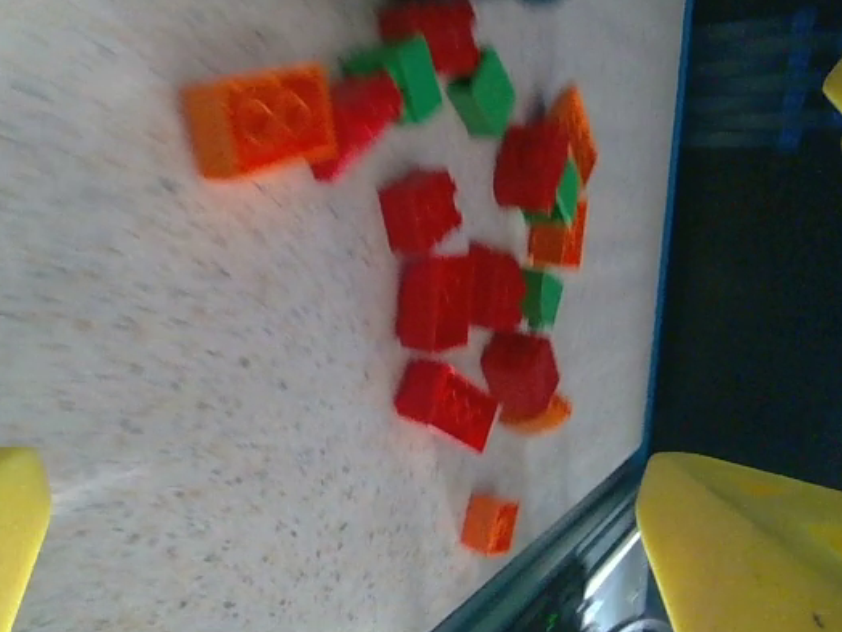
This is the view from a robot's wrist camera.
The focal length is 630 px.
Which direction, up or down in its own view, must the hand go to point right at the orange brick at (x=261, y=118)? Return JSON. Answer: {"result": "up"}
Compute the lateral displacement of the orange brick at (x=261, y=118) from the center of the fingertips. Measure in millimetres. Return JSON. Use signs: + is right. Answer: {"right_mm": -27}
find the forward offset of the orange brick at (x=261, y=118) from the fingertips along the approach axis
Measure in millimetres. Return JSON. Answer: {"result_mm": 136}
